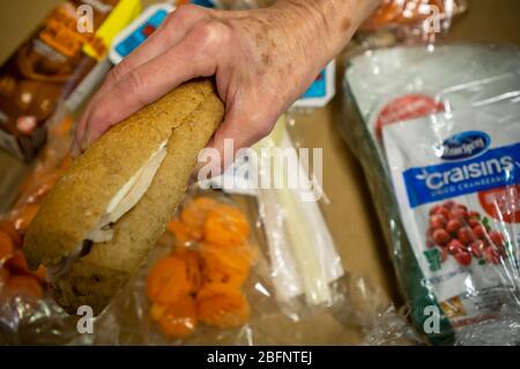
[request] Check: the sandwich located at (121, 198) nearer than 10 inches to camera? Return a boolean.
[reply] false
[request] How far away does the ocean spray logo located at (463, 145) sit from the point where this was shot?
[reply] That's 19.7 inches.
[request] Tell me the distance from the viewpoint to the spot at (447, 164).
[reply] Around 19.7 inches.
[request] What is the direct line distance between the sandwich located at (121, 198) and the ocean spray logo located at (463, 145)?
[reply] I'd say 10.3 inches.
